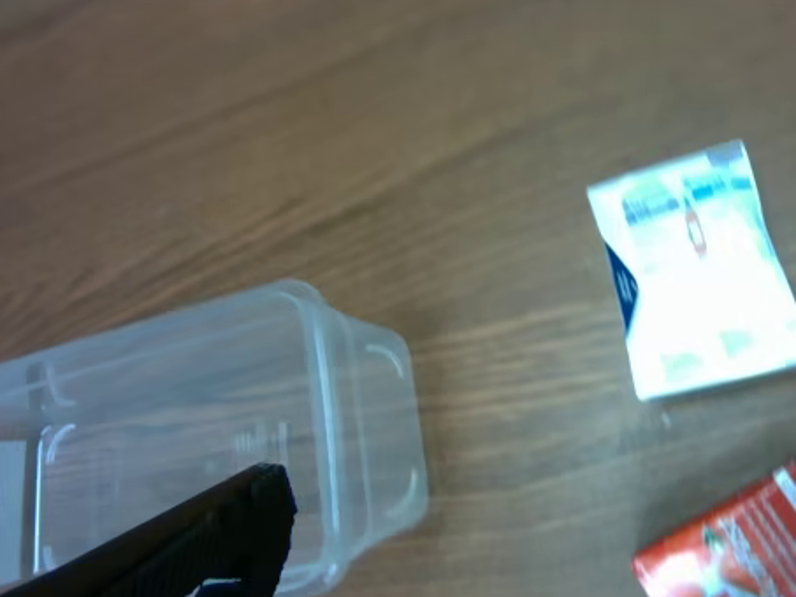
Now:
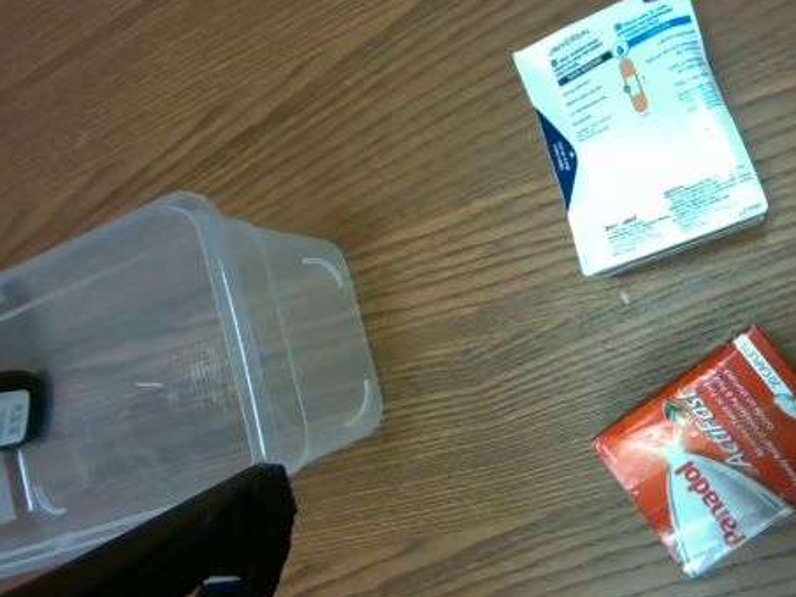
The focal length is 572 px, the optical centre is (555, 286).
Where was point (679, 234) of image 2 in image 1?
[729, 372]
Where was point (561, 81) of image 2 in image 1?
[630, 220]
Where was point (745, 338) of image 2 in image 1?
[786, 475]
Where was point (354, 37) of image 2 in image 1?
[435, 154]
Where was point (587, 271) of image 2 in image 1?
[641, 395]
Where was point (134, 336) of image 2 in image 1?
[176, 402]
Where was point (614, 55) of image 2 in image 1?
[680, 205]
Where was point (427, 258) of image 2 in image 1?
[480, 362]
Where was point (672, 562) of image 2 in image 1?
out of view
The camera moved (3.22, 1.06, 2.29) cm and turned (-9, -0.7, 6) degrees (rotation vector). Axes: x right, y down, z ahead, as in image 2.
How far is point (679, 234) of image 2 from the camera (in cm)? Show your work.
Match in image 1: (729, 372)
Lens distortion: small
Without the rotation = (729, 372) rotated by (9, 0.7, -6) degrees = (738, 263)
Parallax in x = 738 - 679 = 59 px
Pixels from centre = 738 - 555 = 183 px
Depth = (focal length * move right - pixels from centre * move ahead) / parallax = (572 * 3.22 - 183 * 2.29) / 59 = (1841.84 - 419.07) / 59 = 1422.77 / 59 = 24.1 cm
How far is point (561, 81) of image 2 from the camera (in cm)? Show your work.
Match in image 1: (630, 220)
Lens distortion: small
Without the rotation = (630, 220) rotated by (9, 0.7, -6) degrees = (627, 118)
Parallax in x = 627 - 561 = 66 px
Pixels from centre = 627 - 555 = 72 px
Depth = (focal length * move right - pixels from centre * move ahead) / parallax = (572 * 3.22 - 72 * 2.29) / 66 = (1841.84 - 164.88) / 66 = 1676.96 / 66 = 25.4 cm
